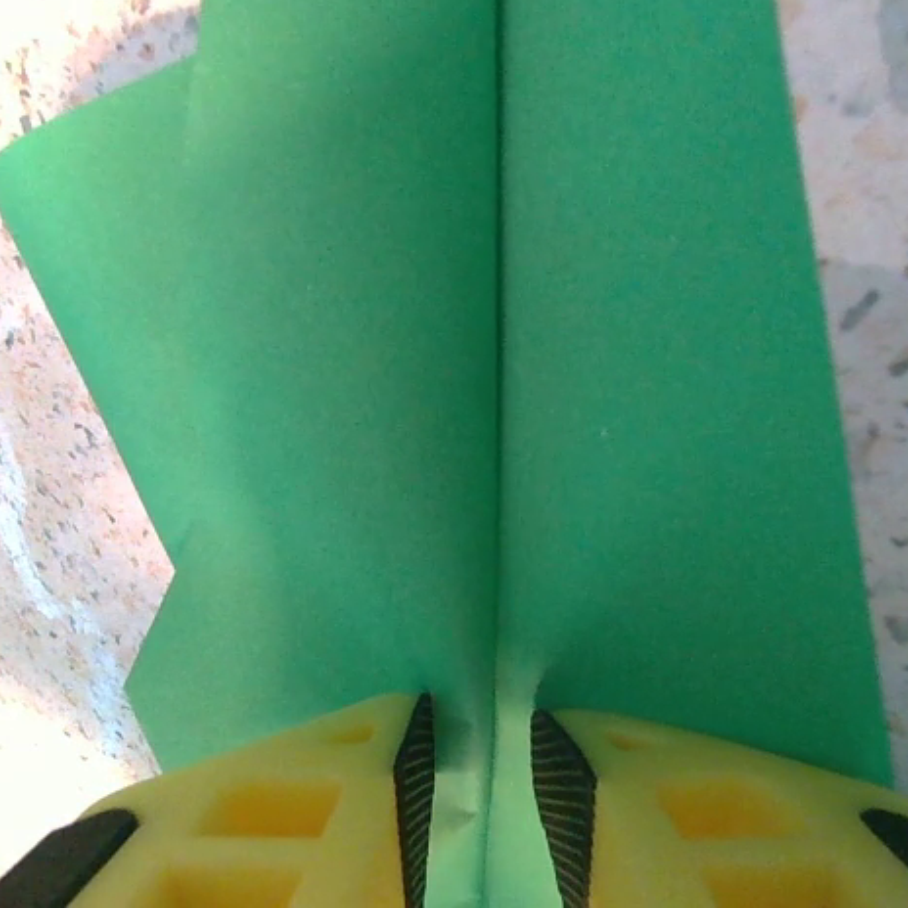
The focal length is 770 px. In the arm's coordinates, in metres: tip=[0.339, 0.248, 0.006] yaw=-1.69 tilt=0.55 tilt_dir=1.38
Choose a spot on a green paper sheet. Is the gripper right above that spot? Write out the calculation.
Green paper sheet: at (572, 496)
Spot straight below the gripper: (503, 724)
Error right in the image ≈ 0.008 m
Error up in the image ≈ 0.034 m
Image right, in the arm's axes = (cos(yaw), sin(yaw)) = (cos(-1.69), sin(-1.69)) = (-0.119, -0.993)
Image up, in the arm's axes = (-sin(yaw), cos(yaw)) = (0.993, -0.119)
Move = error right × image right + error up × image up = 0.008 × (-0.119, -0.993) + 0.034 × (0.993, -0.119) = (0.033, -0.012) m
Target = tip + move = (0.339, 0.248) + (0.033, -0.012) = (0.372, 0.236) m
Length of the move = √(0.033² + (-0.012)²) = 0.035 m
Lined up (within 0.02 m)? 0.035 ≥ 0.02, so no
